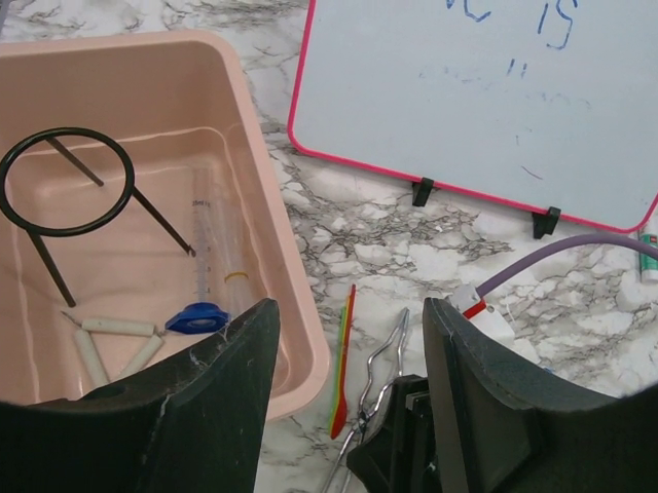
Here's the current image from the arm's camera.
What's the camera depth reading for the thin dark rod at (33, 236)? Tell me briefly.
Answer:
Estimated at 29.2 cm.
Looking at the image, is the thin dark rod at (33, 236) situated on the gripper's left or right? Tell me briefly.
Answer:
Left!
